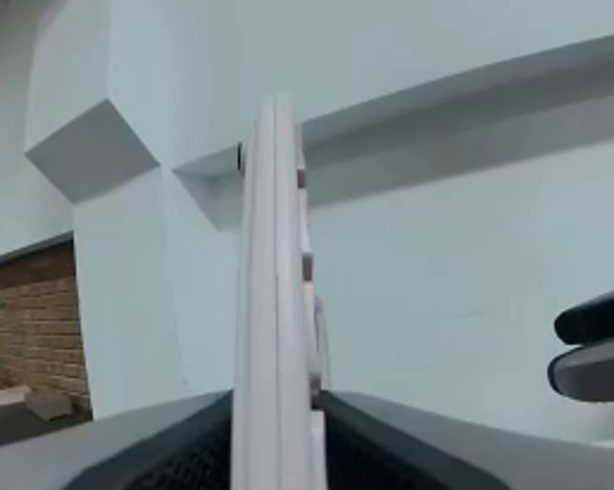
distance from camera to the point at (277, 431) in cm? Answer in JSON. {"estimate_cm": 7.8}
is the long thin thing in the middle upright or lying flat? upright
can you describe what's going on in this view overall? a long, narrow whitish object is seen edge-on in the middle, rising from between dark textured gripper pads at the bottom. behind it is a pale wall with a ledge or beam and a boxy projection, plus some brown brickwork at the left. two rounded dark shapes poke in from the right edge.
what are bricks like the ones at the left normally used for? building walls
